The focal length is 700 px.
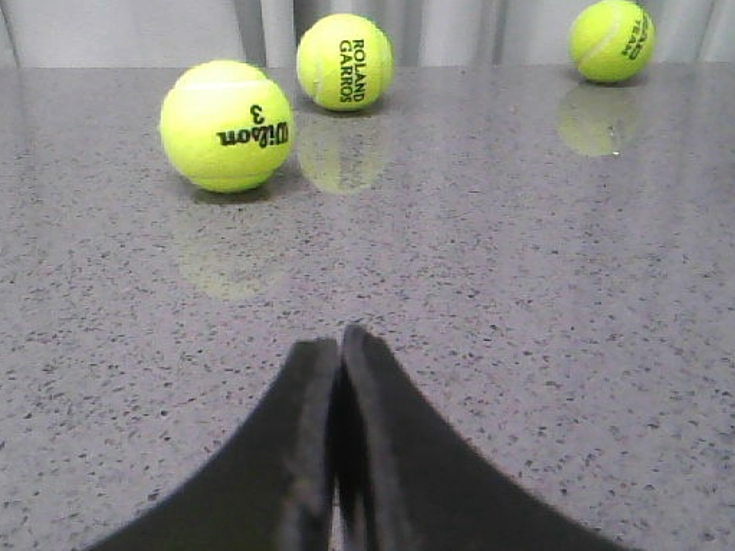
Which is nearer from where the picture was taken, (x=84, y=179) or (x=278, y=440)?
(x=278, y=440)

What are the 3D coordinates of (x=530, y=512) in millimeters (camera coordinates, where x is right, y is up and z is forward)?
(16, -23, 71)

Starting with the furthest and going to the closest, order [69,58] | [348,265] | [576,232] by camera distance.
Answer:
1. [69,58]
2. [576,232]
3. [348,265]

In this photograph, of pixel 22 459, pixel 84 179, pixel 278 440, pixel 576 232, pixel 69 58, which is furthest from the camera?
pixel 69 58

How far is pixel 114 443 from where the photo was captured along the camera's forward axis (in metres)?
0.212

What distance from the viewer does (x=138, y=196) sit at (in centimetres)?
36.6

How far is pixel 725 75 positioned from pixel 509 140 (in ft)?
0.905

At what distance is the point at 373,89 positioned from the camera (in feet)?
1.587

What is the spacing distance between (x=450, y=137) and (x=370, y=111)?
0.076 meters

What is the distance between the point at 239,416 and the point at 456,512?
0.161 meters

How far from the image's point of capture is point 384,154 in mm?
427

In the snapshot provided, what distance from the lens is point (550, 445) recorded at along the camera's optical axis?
218 mm

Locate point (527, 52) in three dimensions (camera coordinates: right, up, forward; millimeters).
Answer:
(149, 208, 654)

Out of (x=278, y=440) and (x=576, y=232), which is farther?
(x=576, y=232)

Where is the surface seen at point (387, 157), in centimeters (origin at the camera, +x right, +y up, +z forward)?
(1.2, 7.2, 42.5)

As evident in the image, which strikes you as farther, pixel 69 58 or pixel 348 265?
pixel 69 58

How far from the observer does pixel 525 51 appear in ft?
2.146

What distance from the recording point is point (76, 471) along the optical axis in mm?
203

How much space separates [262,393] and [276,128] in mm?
160

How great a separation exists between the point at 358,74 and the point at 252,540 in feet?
1.423

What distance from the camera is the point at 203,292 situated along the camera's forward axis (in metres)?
0.286

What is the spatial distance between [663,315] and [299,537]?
0.801 ft

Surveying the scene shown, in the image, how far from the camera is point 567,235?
338mm
